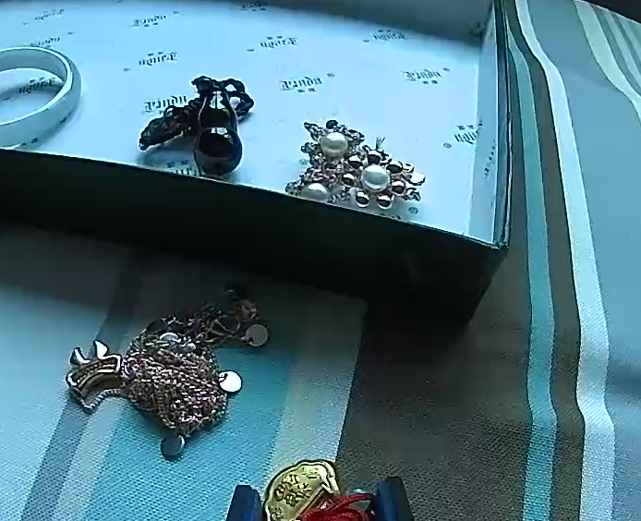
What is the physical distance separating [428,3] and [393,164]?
6.12 inches

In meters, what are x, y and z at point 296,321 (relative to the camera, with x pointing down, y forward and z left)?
(0.017, 0.164, 0.007)

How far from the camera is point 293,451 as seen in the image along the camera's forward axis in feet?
0.45

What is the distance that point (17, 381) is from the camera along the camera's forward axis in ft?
0.47

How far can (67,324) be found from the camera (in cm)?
15.7

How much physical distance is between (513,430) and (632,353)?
5.7cm

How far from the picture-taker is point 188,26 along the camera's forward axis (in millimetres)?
283

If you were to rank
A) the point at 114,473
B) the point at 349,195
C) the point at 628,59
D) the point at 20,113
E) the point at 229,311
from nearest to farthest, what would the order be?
the point at 114,473, the point at 229,311, the point at 349,195, the point at 20,113, the point at 628,59

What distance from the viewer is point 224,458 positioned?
0.14 metres

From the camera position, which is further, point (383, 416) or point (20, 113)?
point (20, 113)

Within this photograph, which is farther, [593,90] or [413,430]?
[593,90]

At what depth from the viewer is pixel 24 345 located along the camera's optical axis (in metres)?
0.15

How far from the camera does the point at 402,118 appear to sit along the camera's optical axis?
9.26 inches

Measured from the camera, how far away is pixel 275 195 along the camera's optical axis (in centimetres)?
14.6

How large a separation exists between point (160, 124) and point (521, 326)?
146 millimetres

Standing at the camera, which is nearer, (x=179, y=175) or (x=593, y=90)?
(x=179, y=175)

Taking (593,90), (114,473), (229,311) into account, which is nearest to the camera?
(114,473)

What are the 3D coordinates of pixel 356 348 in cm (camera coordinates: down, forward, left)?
(2.5, 15.9, -1.0)

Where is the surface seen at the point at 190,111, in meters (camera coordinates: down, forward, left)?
(-0.058, 0.207, 0.048)

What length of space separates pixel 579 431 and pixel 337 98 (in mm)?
167

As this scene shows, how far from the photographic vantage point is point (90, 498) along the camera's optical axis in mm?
124

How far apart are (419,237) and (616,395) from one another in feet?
0.27

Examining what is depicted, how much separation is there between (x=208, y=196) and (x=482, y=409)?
95 millimetres
